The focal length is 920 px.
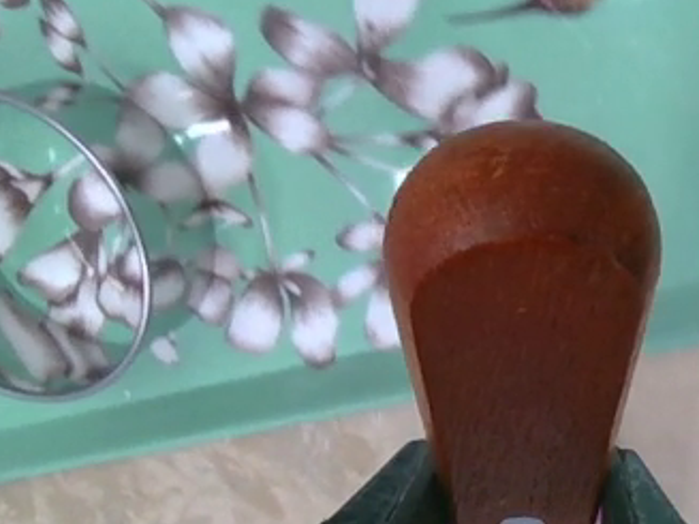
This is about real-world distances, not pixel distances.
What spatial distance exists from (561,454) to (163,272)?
0.188m

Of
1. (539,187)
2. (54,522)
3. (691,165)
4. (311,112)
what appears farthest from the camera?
(54,522)

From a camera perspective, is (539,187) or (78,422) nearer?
(539,187)

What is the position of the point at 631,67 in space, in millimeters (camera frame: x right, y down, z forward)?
(68, -47, 216)

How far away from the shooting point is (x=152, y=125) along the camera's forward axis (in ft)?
0.885

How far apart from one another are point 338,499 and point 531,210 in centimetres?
22.6

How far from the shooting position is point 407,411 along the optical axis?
0.269 metres

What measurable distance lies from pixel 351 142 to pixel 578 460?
0.153 meters

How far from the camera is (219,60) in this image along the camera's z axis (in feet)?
0.843

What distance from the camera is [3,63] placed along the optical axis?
0.926 feet

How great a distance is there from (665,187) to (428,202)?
0.158 metres

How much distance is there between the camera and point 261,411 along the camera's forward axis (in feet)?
0.886

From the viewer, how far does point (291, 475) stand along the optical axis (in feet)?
0.954

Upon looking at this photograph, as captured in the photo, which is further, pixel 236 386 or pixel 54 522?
pixel 54 522

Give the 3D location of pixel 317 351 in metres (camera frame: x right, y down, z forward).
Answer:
(-0.008, 0.026, 0.271)

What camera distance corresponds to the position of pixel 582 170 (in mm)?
77

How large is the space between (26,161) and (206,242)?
0.057 m

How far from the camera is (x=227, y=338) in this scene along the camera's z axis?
0.281m

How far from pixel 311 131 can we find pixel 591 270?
181 mm

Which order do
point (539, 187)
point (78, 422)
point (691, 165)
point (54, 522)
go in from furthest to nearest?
point (54, 522) → point (78, 422) → point (691, 165) → point (539, 187)

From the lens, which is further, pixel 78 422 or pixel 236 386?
pixel 78 422

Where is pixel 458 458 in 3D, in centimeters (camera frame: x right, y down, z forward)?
(1.3, 2.4, 11.2)

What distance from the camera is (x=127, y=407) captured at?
30.0 cm
